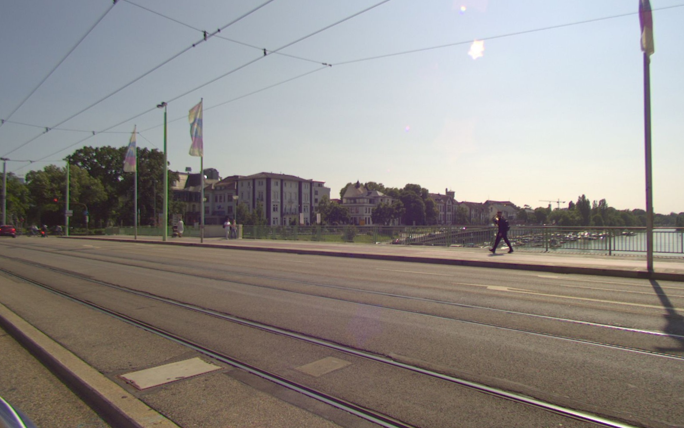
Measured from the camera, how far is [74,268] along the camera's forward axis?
14.3m

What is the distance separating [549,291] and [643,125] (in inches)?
252

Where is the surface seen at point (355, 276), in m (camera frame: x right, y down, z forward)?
(0.42, 1.76, 12.53)

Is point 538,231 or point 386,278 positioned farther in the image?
point 538,231

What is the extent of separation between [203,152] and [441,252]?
1897 centimetres

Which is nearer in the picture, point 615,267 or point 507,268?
point 615,267

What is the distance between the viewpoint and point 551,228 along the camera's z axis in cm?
1825

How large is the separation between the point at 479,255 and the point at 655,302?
9.88m

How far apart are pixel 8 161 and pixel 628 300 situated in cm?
9343

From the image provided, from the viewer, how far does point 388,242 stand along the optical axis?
24.9m

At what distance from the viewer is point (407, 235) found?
2375cm

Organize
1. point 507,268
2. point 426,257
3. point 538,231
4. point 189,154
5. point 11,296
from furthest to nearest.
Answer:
point 189,154 → point 538,231 → point 426,257 → point 507,268 → point 11,296

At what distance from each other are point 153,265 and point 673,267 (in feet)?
54.6

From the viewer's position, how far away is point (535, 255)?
17.4 m

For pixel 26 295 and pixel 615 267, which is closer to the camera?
pixel 26 295

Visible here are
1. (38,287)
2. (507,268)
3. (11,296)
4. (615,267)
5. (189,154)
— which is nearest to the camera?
(11,296)

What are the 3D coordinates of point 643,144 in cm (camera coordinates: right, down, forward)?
(865, -192, 1188)

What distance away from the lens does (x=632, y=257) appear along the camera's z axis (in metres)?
15.4

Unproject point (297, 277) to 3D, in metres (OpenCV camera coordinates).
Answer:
(-1.13, 1.58, 10.96)

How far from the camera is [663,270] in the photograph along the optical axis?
11.7 m

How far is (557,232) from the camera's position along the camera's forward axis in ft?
59.3

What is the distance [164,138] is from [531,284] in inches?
1258

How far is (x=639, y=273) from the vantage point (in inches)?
459
